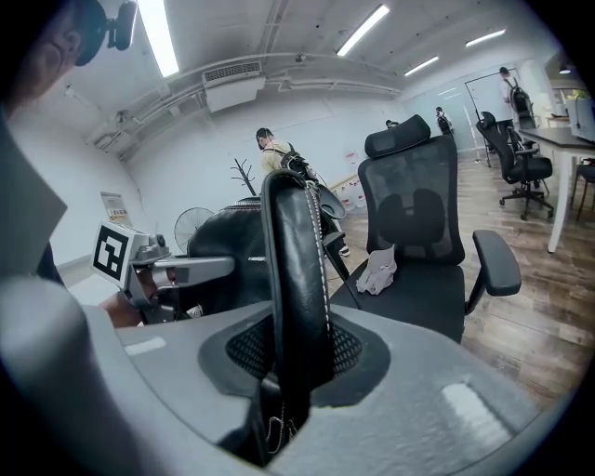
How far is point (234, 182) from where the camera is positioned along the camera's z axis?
2.183 m

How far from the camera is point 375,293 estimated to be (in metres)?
0.494

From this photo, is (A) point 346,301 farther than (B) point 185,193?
No

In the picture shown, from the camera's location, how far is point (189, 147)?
185.2 cm

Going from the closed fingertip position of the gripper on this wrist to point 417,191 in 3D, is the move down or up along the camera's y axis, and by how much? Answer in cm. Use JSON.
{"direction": "up", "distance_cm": 25.0}

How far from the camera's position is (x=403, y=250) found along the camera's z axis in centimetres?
59.8

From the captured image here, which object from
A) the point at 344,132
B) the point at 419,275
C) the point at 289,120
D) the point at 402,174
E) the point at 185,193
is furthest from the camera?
the point at 344,132

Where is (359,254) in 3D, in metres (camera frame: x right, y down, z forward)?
(0.696, 0.215, 1.511)

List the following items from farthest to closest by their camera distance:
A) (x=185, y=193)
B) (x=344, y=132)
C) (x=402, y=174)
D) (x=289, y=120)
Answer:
(x=344, y=132) > (x=289, y=120) > (x=185, y=193) > (x=402, y=174)

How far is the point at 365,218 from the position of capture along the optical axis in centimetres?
226.0

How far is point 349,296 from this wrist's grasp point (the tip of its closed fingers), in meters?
0.535

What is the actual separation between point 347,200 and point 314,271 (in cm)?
308.5

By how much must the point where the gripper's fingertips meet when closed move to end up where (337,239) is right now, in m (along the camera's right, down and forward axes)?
(0.176, -0.036, 0.490)

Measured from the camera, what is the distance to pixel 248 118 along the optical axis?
2.112 metres

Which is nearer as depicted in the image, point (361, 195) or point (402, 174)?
point (402, 174)

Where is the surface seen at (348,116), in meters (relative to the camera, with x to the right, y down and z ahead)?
(1.248, -2.959, 2.771)

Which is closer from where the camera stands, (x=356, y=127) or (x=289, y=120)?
(x=289, y=120)

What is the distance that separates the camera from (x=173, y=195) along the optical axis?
1869 millimetres

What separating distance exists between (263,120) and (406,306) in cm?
322.9

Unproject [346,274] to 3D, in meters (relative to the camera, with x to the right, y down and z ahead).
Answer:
(0.243, 0.198, 0.672)

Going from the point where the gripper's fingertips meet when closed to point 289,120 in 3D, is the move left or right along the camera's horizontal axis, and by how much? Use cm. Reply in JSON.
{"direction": "left", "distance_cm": 16.3}

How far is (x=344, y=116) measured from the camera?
274.3 centimetres

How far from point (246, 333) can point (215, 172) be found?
105.10 inches

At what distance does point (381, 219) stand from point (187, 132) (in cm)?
319.2

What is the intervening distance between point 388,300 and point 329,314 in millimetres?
518

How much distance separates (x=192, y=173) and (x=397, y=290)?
2.921 m

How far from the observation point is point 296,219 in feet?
0.342
